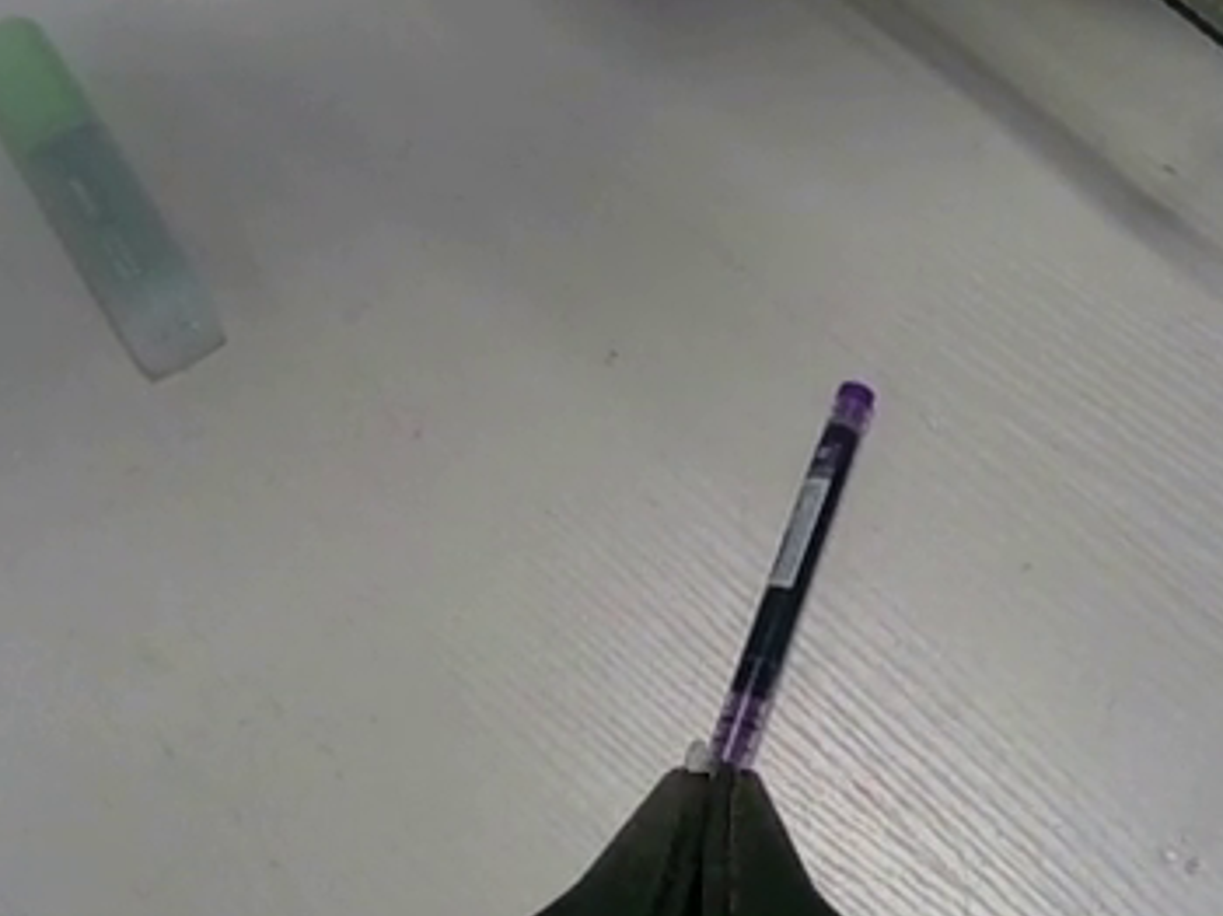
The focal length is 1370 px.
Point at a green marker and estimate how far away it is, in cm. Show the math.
Location: (120, 246)
Endpoints: (50, 219), (131, 170)
Apparent size = sqrt((131 - 50)**2 + (219 - 170)**2) = 95 px
Actual size ~ 2.5 cm
Distance from the camera = focal length * actual size / apparent size = 1370 * 2.5 / 95 = 36.1 cm
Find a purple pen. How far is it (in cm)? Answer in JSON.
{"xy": [773, 634], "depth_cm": 31.9}
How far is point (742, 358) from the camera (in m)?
0.350
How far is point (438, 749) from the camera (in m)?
0.315
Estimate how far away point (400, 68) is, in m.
0.386
